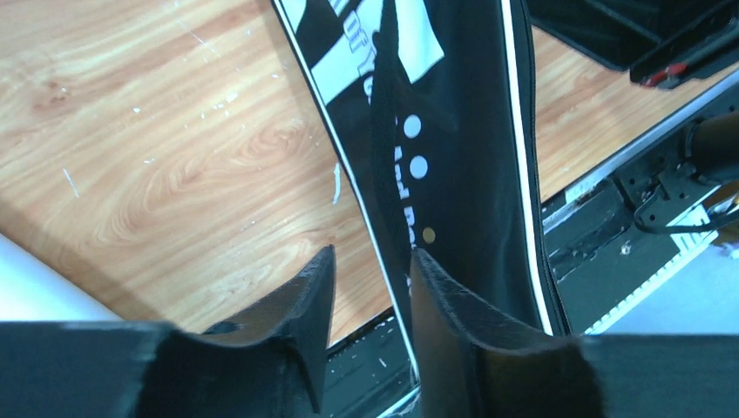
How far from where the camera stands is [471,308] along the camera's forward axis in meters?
0.089

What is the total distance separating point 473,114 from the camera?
17.1 cm

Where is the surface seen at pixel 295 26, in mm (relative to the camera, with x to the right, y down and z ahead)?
(-57, -132, 264)

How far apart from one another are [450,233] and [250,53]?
0.729 feet

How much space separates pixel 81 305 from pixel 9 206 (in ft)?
0.329

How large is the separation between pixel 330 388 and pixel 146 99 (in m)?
0.267

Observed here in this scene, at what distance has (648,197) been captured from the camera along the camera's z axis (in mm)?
353

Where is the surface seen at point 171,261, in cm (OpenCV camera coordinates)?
(-15.6, 3.7, 28.5)

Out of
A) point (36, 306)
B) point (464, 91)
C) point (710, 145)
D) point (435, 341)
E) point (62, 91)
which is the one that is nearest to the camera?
point (435, 341)

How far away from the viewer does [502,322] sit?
0.080m

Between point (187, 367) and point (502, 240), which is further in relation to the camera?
point (502, 240)

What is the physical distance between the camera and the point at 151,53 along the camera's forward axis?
0.286 m

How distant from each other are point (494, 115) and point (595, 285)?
0.261m

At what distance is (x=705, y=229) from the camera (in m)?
0.366

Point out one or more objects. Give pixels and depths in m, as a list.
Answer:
- bag (462, 131): 0.177 m

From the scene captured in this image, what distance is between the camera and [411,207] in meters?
0.212

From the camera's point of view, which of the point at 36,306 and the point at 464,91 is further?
the point at 36,306

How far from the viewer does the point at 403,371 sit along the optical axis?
1.028 ft
